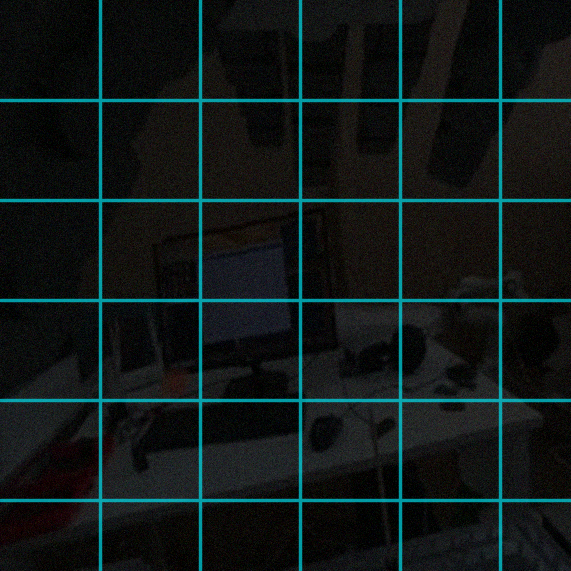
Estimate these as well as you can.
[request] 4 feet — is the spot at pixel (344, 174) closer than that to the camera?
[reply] nope
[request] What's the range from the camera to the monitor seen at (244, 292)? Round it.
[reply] 3 feet
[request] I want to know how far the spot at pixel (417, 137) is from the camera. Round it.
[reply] 8 feet
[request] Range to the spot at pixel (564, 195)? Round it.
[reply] 9 feet
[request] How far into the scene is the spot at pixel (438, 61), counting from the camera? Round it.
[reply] 8 feet
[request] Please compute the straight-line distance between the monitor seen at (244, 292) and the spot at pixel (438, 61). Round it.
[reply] 7 feet
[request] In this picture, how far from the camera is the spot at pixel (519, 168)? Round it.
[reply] 8 feet
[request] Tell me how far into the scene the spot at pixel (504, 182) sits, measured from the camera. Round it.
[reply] 8 feet
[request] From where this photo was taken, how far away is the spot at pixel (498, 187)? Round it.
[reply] 8 feet
